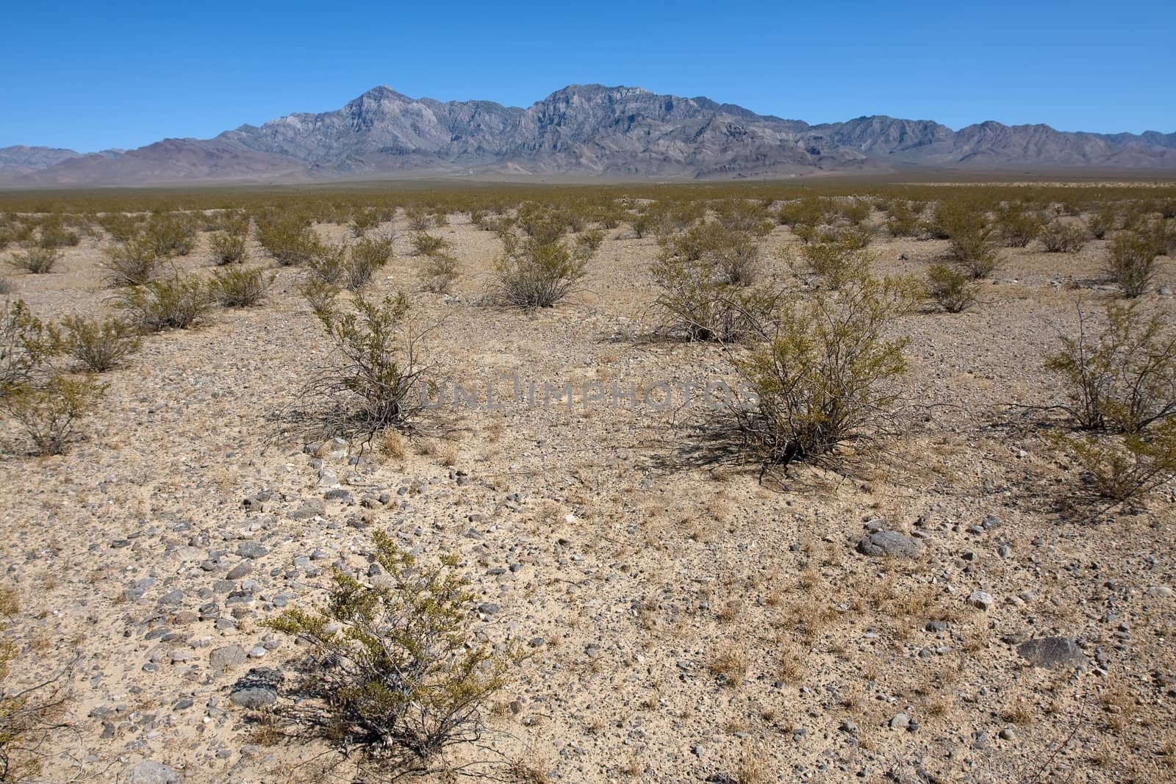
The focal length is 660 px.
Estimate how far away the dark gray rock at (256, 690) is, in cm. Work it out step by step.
Endpoints: (231, 688), (279, 688)
Actual size: about 26.7 cm
Apparent size = 279 - 231 = 48 px
Depth = focal length * actual size / apparent size = 660 * 26.7 / 48 = 367.1 cm
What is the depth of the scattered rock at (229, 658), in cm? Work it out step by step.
Endpoints: (209, 662), (245, 652)
Actual size: about 22.6 cm
Apparent size = sqrt((245 - 209)^2 + (662 - 652)^2) = 37 px
Depth = focal length * actual size / apparent size = 660 * 22.6 / 37 = 403.1 cm
